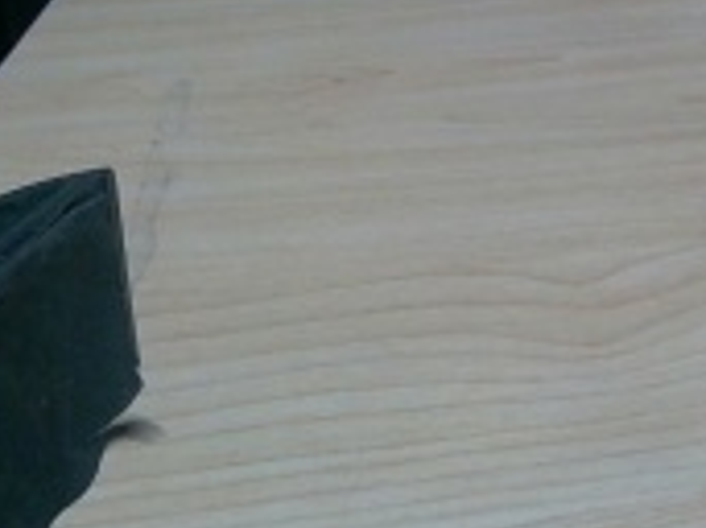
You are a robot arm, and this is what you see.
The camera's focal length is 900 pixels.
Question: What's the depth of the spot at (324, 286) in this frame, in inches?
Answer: Approximately 9.6 inches.

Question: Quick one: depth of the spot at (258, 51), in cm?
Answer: 39.3 centimetres from the camera.

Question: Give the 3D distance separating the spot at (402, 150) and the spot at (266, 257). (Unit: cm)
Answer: Roughly 7.3 centimetres.

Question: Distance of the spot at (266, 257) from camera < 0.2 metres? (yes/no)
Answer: no

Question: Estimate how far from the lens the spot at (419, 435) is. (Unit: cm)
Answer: It's 19.4 centimetres away.

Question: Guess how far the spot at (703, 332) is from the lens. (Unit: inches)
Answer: About 8.3 inches.

